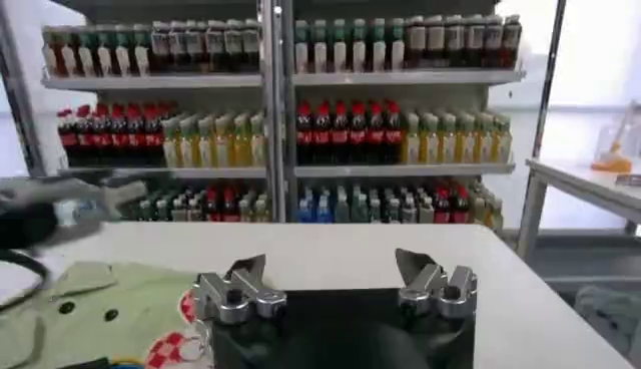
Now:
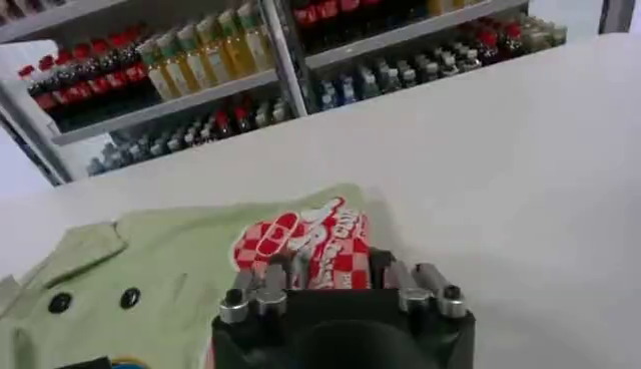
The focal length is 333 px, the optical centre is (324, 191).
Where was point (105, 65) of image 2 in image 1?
[131, 127]
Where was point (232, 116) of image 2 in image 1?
[221, 195]
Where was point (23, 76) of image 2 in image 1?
[60, 116]
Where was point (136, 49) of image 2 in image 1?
[161, 122]
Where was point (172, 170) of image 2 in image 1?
[157, 235]
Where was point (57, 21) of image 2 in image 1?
[109, 87]
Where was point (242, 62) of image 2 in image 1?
[243, 156]
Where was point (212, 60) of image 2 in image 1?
[219, 148]
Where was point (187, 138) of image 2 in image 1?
[176, 202]
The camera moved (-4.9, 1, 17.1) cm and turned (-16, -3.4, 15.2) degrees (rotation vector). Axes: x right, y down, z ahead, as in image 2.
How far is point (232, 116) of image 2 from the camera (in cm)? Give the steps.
In image 1: (221, 195)
Lens distortion: small
Without the rotation = (221, 195) rotated by (16, 3.4, -15.2) degrees = (232, 127)
Shift in y = 127 - 116 = 11 px
Pixels from centre = 127 - 191 = -64 px
Depth = (focal length * move down - pixels from centre * move ahead) / shift = (333 * 1 - (-64) * 17.1) / 11 = (333 - (-1094.4)) / 11 = 1427.4 / 11 = 129.8 cm
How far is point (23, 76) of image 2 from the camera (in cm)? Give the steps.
In image 1: (60, 116)
Lens distortion: small
Without the rotation = (60, 116) rotated by (16, 3.4, -15.2) degrees = (50, 92)
Shift in x = 50 - 23 = 27 px
Pixels from centre = 50 - 324 = -274 px
Depth = (focal length * move right - pixels from centre * move ahead) / shift = (333 * (-4.9) - (-274) * 17.1) / 27 = (-1631.7 - (-4685.4)) / 27 = 3053.7 / 27 = 113.1 cm
